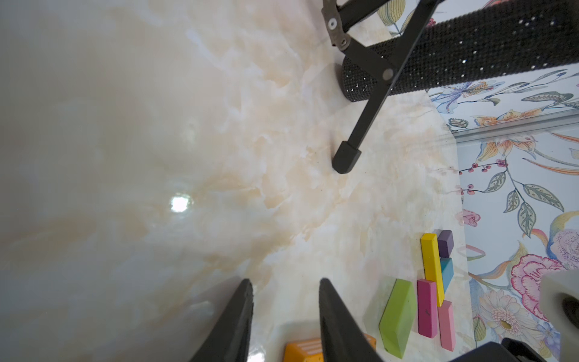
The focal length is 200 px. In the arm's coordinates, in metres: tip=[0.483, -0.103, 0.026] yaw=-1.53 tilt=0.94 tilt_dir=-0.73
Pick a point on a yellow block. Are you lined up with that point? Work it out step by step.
Yellow block: at (431, 257)
Spot straight below the gripper: (266, 283)
Error right in the image ≈ 0.289 m
Error up in the image ≈ -0.028 m (measured in the arm's xy plane; from this camera angle, the point appears above the landing spot)
Image right, in the arm's axes = (cos(yaw), sin(yaw)) = (cos(-1.53), sin(-1.53)) = (0.041, -0.999)
Image up, in the arm's axes = (-sin(yaw), cos(yaw)) = (0.999, 0.041)
Move = error right · image right + error up · image up = 0.289 · (0.041, -0.999) + (-0.028) · (0.999, 0.041) = (-0.016, -0.290) m
Target = tip + move = (0.483, -0.103) + (-0.016, -0.290) = (0.467, -0.393) m
Distance to move = √((-0.016)² + (-0.290)²) = 0.290 m
Lined up (within 0.02 m)? 0.290 ≥ 0.02, so no
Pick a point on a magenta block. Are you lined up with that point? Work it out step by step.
Magenta block: at (427, 287)
Spot straight below the gripper: (266, 283)
Error right in the image ≈ 0.257 m
Error up in the image ≈ -0.059 m
Image right, in the arm's axes = (cos(yaw), sin(yaw)) = (cos(-1.53), sin(-1.53)) = (0.041, -0.999)
Image up, in the arm's axes = (-sin(yaw), cos(yaw)) = (0.999, 0.041)
Move = error right · image right + error up · image up = 0.257 · (0.041, -0.999) + (-0.059) · (0.999, 0.041) = (-0.048, -0.259) m
Target = tip + move = (0.483, -0.103) + (-0.048, -0.259) = (0.435, -0.362) m
Distance to move = √((-0.048)² + (-0.259)²) = 0.263 m
Lined up (within 0.02 m)? 0.263 ≥ 0.02, so no
